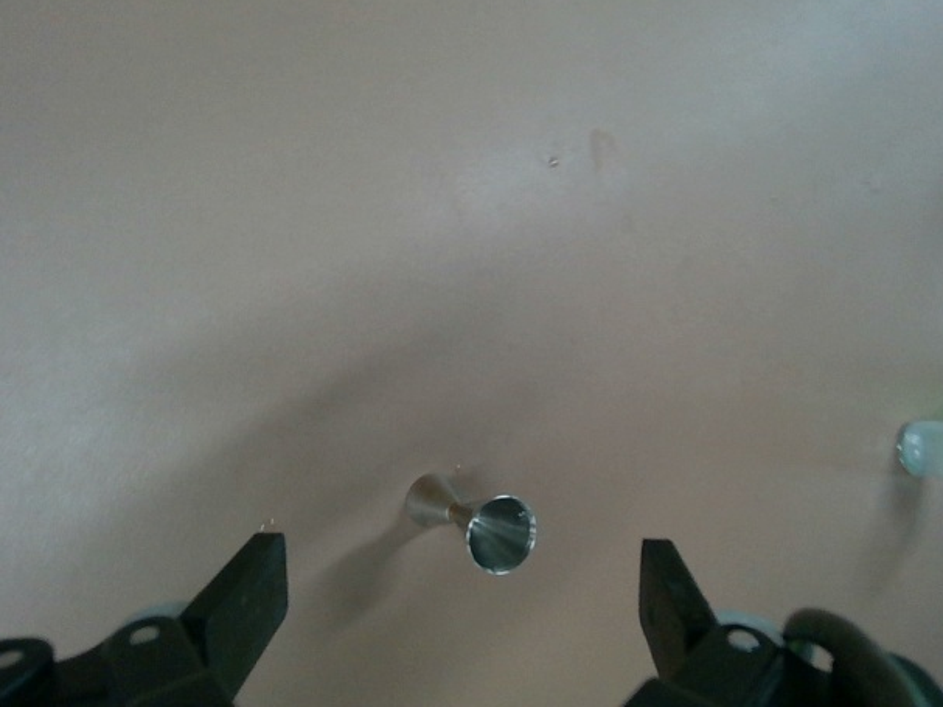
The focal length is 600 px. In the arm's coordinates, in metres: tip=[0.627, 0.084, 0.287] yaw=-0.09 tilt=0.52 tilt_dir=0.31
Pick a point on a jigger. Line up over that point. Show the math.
Jigger: pixel (499, 524)
Going straight down, the gripper lands at: (293, 472)
Error right in the picture: about 0.113 m
Error up in the picture: about -0.031 m
Picture right, in the arm's axes = (cos(yaw), sin(yaw)) = (cos(-0.09), sin(-0.09)) = (0.996, -0.090)
Picture up, in the arm's axes = (-sin(yaw), cos(yaw)) = (0.090, 0.996)
Move = error right * picture right + error up * picture up = 0.113 * (0.996, -0.090) + (-0.031) * (0.090, 0.996) = (0.110, -0.041) m
Goal = tip + move = (0.627, 0.084) + (0.110, -0.041) = (0.737, 0.043) m
Length of the move = sqrt(0.110^2 + (-0.041)^2) = 0.117 m
Lined up to begin with (within 0.02 m)? 0.117 >= 0.02, so no
